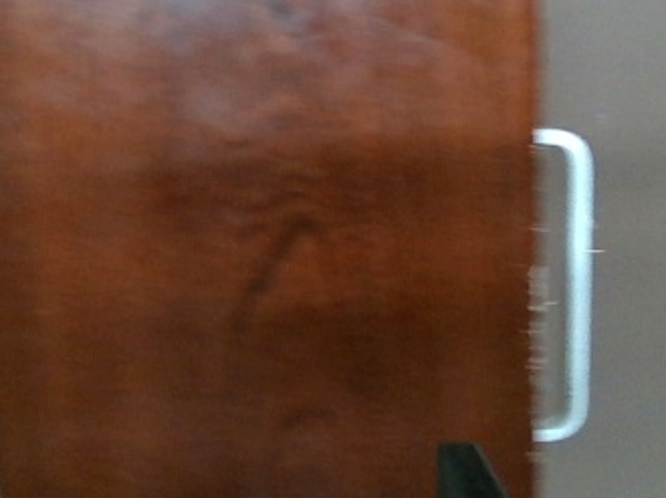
- horizontal and vertical TCP correction for the handle near <580, 168>: Right: 23 centimeters / up: 3 centimeters
